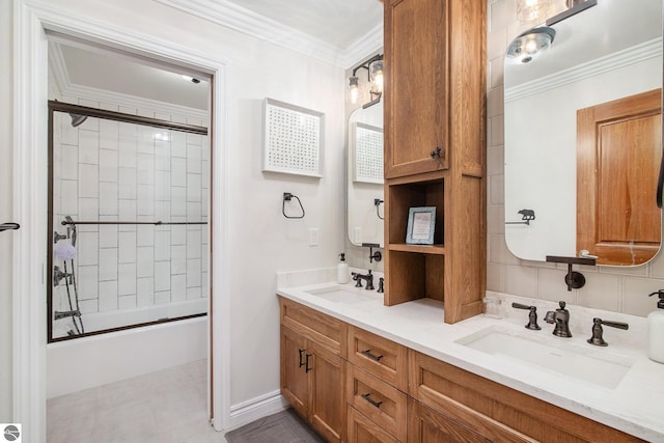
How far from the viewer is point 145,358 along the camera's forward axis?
2.54m

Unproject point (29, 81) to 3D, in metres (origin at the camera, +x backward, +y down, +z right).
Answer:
(-1.38, -0.64, -1.37)

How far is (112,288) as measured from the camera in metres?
3.09

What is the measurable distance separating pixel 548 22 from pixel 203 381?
10.1 ft

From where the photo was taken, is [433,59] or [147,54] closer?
[433,59]

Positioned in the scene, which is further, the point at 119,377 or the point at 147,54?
the point at 119,377

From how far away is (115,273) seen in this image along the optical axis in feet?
10.2

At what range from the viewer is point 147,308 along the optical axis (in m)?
3.25

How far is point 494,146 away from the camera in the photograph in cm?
145

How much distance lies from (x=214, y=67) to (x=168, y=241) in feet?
7.37

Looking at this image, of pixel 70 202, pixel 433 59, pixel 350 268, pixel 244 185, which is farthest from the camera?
pixel 70 202

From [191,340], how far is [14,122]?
6.82ft

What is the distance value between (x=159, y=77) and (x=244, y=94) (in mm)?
1298

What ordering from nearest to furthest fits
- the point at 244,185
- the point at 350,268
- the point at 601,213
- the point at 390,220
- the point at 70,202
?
the point at 601,213, the point at 390,220, the point at 244,185, the point at 350,268, the point at 70,202

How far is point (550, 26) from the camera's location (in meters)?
1.27

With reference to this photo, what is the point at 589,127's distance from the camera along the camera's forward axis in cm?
117

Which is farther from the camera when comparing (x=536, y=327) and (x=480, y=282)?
(x=480, y=282)

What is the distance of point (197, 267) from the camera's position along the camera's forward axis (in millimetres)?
3553

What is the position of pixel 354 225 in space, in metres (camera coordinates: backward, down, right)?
(-2.28, 0.03, 0.17)

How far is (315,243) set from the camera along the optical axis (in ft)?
7.41

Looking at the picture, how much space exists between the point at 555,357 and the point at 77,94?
4.05 metres

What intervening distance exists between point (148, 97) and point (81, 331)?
236 cm

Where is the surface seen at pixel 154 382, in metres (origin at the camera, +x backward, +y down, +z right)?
(-2.41, 1.28, -1.41)
